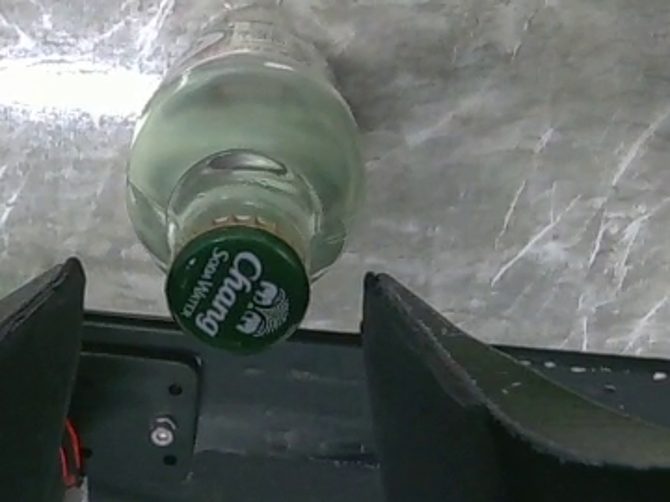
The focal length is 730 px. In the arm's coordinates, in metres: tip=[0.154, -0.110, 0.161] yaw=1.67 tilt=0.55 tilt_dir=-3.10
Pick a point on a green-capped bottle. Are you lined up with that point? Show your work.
Green-capped bottle: at (246, 166)
Spot straight below the gripper: (221, 284)
Gap right in the image ≈ 0.005 m
Gap up in the image ≈ 0.021 m
Image right, in the arm's axes = (cos(yaw), sin(yaw)) = (cos(1.67), sin(1.67)) = (-0.099, 0.995)
Image up, in the arm's axes = (-sin(yaw), cos(yaw)) = (-0.995, -0.099)
Move = gap right · image right + gap up · image up = 0.005 · (-0.099, 0.995) + 0.021 · (-0.995, -0.099) = (-0.021, 0.003) m
Target = tip + move = (0.154, -0.110) + (-0.021, 0.003) = (0.133, -0.107) m
Length of the move = √((-0.021)² + 0.003²) = 0.021 m
Lined up (within 0.02 m)? 0.021 ≥ 0.02, so no
